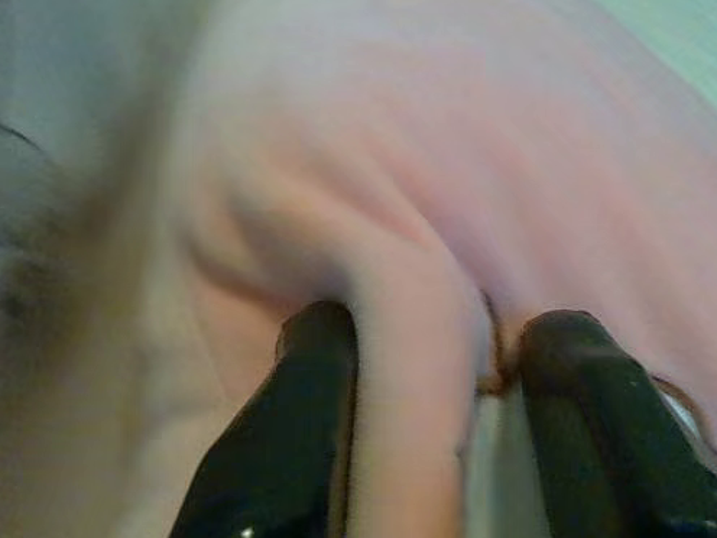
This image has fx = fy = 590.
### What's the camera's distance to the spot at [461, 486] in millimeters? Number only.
77

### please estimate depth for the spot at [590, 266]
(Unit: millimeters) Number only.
111

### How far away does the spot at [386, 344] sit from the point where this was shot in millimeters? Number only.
81

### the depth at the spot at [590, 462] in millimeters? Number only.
64

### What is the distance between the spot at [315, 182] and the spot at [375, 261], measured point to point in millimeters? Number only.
21

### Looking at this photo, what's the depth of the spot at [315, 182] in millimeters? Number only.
101

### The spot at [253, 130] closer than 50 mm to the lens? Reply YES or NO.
NO

